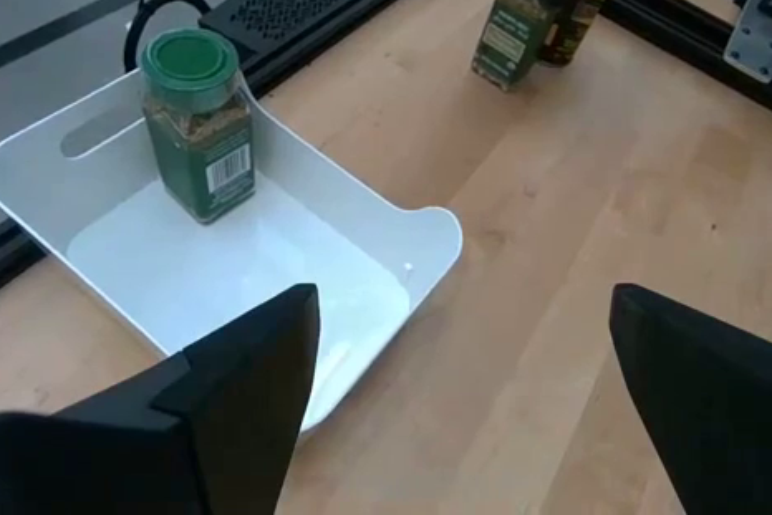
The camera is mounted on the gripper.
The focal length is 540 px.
- Report the green-lidded spice jar @ [521, 12]'s offset above or below the gripper's aim line in the gripper's own frame. (Unit: meters)
= up 0.07
- Compute the distance along the gripper's forward axis from the finger tips to the green-lidded spice jar @ [521, 12]. (Unit: meters) Just the number.
= 0.32
- Are my fingertips within 0.1 m of the white tray @ [179, 274]? Write 1 for yes and 0 for no.
= 0
- Say whether the green-lidded spice jar @ [521, 12] is left of the gripper. Write 1 for yes and 0 for no.
= 0
